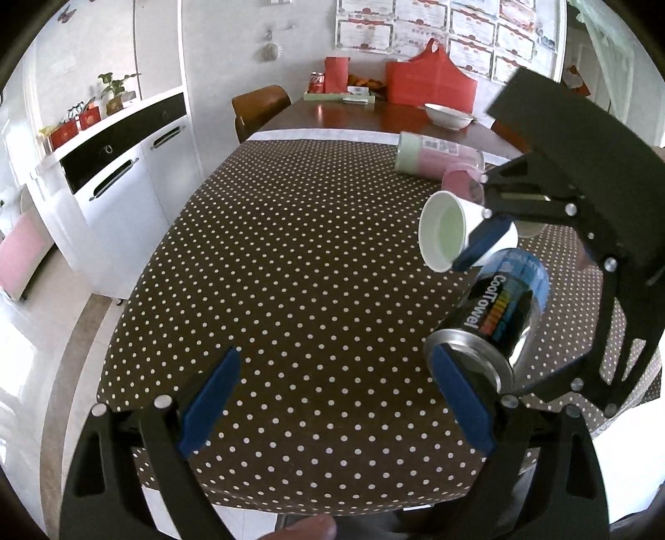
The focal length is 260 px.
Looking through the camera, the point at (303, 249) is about 24.5 centimetres away.
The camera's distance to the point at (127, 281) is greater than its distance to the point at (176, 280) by 65.2 centimetres.
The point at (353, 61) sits 90.1 centimetres from the camera.
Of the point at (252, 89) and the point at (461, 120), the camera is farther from the point at (252, 89).
